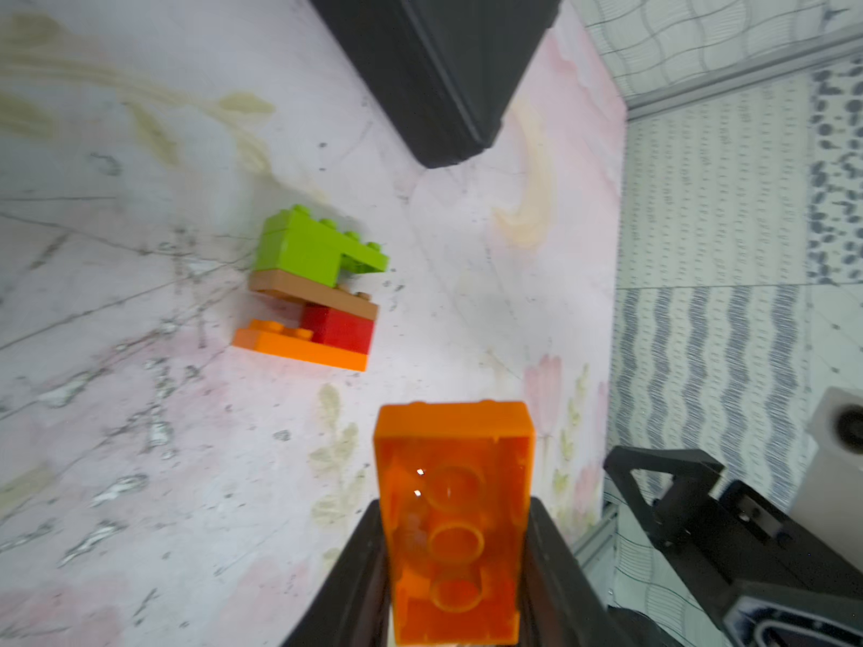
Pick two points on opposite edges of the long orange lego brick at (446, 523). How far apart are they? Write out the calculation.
True size ≈ 3.1 cm
Edge pixels: (382, 525), (527, 522)
Apparent size = √((527 − 382)² + (525 − 522)²) = 145 px
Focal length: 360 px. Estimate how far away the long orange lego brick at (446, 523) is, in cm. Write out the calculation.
Distance = focal length × true size / apparent size = 360 × 3.1 / 145 = 7.7 cm
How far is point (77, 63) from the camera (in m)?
0.143
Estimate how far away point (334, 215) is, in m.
0.231
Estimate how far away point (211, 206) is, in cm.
18.0
